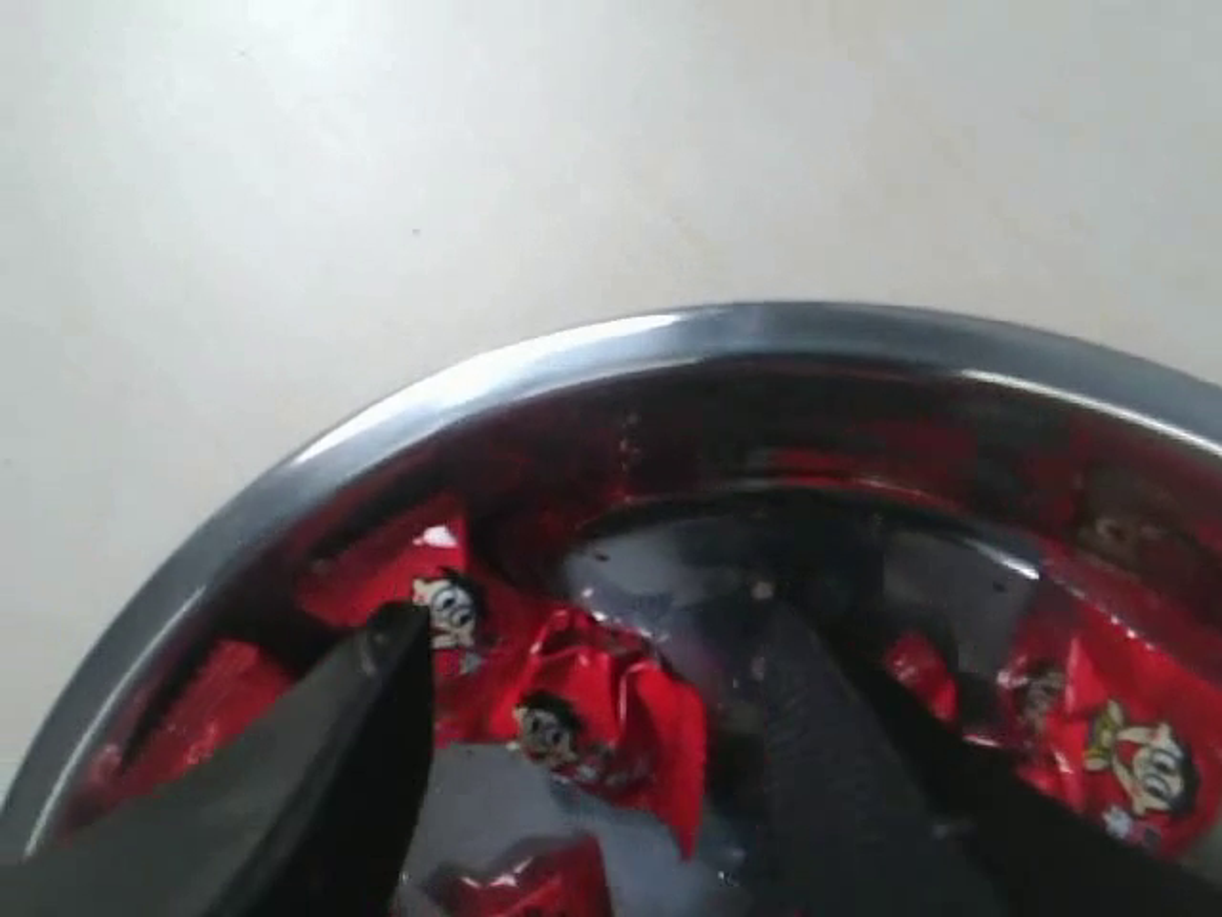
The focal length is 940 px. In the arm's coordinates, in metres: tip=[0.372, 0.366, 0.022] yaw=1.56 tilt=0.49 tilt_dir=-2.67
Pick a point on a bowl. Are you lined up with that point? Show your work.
Bowl: pixel (573, 356)
Going straight down, the gripper lands at: (643, 635)
Gap right in the image ~ -0.004 m
Gap up in the image ~ 0.039 m
Image right, in the arm's axes = (cos(yaw), sin(yaw)) = (cos(1.56), sin(1.56)) = (0.011, 1.000)
Image up, in the arm's axes = (-sin(yaw), cos(yaw)) = (-1.000, 0.011)
Move = gap right * image right + gap up * image up = -0.004 * (0.011, 1.000) + 0.039 * (-1.000, 0.011) = (-0.039, -0.004) m
Target = tip + move = (0.372, 0.366) + (-0.039, -0.004) = (0.333, 0.362) m
Distance to move = sqrt((-0.039)**2 + (-0.004)**2) = 0.039 m
Lined up (within 0.02 m)? 0.039 >= 0.02, so no
